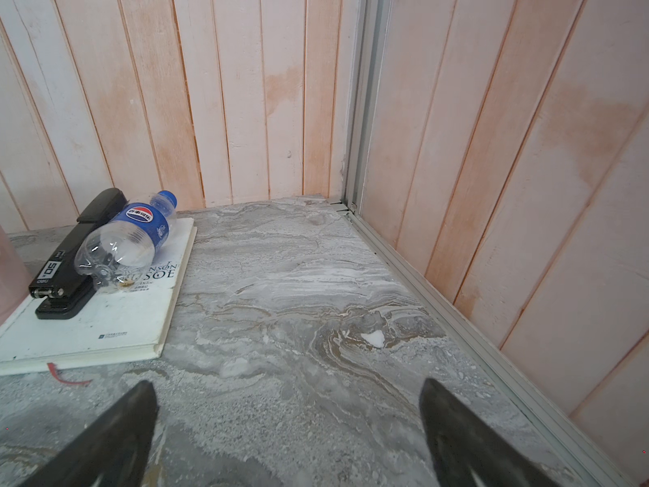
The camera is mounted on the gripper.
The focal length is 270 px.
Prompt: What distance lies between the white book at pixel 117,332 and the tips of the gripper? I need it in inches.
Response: 8.7 inches

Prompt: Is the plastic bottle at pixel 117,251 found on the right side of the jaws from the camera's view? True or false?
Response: False

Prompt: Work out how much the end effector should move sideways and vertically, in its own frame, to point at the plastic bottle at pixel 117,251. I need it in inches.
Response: Left: 6.7 inches, down: 1.6 inches

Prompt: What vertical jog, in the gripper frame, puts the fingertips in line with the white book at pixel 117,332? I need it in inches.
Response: Down: 3.6 inches

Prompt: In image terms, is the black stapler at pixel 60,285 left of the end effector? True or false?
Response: True

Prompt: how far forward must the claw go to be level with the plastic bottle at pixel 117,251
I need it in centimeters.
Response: 17.0 centimeters

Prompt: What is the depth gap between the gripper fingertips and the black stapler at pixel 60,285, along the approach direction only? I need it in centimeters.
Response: 14.4 centimeters

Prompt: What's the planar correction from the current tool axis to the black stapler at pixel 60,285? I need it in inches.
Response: Left: 8.4 inches, down: 2.3 inches

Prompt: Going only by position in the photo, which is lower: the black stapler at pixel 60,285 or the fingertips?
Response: The fingertips

